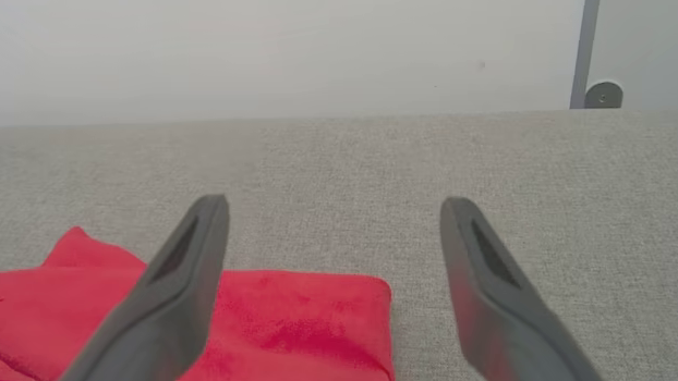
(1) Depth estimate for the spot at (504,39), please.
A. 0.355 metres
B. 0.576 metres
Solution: B
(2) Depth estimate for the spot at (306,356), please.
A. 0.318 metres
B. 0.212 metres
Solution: B
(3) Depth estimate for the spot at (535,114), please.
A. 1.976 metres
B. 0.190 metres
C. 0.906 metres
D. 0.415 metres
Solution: D
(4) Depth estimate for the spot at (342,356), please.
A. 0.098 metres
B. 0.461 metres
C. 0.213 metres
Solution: C
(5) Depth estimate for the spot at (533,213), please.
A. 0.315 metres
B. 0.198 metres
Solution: A
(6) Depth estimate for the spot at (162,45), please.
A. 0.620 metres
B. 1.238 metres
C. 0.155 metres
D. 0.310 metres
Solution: A
